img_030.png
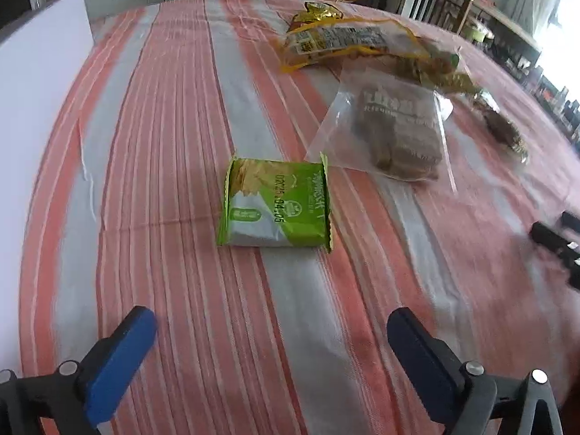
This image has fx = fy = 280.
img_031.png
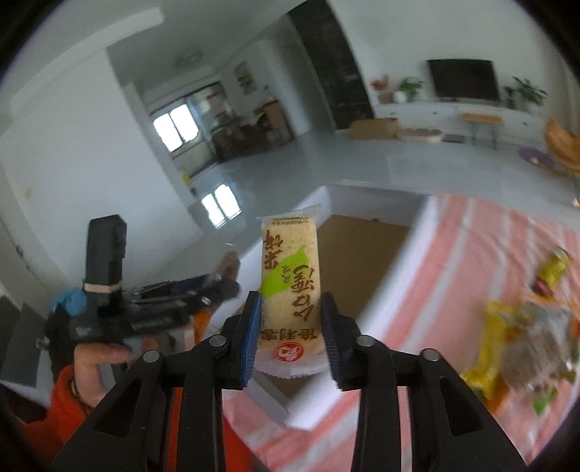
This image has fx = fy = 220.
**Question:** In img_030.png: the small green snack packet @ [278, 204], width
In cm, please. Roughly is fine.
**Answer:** About 5 centimetres across.

